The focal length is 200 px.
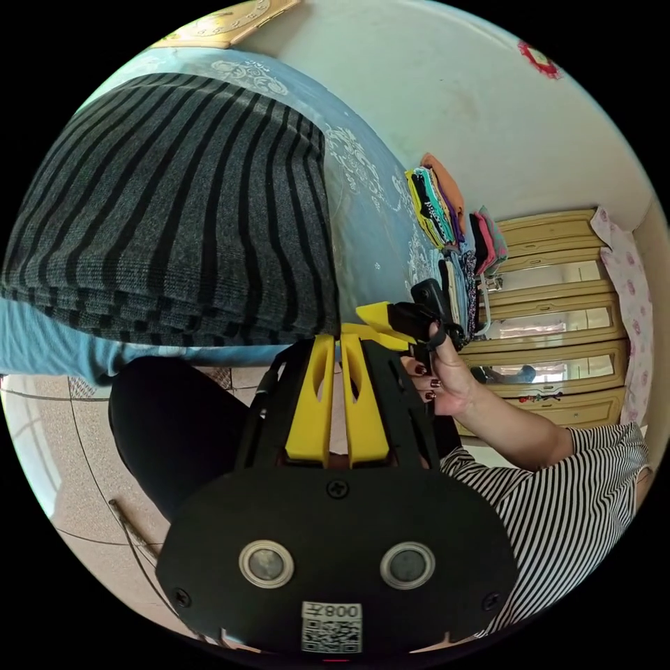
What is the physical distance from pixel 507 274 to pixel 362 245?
1.941 metres

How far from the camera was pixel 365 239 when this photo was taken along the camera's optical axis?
1.548 ft

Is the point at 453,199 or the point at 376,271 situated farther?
the point at 453,199

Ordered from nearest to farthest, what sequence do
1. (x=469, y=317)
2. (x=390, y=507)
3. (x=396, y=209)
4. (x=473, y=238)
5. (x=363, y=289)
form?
(x=390, y=507)
(x=363, y=289)
(x=396, y=209)
(x=469, y=317)
(x=473, y=238)

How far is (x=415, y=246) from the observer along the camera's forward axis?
792 mm

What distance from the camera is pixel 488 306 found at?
1.468 m

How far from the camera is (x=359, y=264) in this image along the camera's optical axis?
0.435 metres

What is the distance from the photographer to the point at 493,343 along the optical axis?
5.246 feet

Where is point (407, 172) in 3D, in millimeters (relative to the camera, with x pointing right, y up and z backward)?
(442, 1067, -917)

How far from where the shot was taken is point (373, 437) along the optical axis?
0.220 feet

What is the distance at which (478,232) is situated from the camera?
116.4 centimetres

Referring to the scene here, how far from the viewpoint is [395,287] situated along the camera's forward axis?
0.565 m

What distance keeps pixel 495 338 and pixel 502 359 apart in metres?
0.213

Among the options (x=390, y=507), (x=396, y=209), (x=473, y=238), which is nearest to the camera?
(x=390, y=507)

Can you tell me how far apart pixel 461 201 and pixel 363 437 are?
1297mm

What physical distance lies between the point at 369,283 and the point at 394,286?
0.469ft

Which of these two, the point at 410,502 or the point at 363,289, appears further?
the point at 363,289

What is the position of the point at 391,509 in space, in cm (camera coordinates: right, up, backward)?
(1.5, -4.7, -4.2)

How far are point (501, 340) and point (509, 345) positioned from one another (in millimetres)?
102

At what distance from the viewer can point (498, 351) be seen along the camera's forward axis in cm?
156.1

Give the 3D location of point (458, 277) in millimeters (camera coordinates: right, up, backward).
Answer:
(634, 338, -884)

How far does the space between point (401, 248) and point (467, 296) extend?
1.639 feet

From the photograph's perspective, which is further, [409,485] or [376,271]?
[376,271]
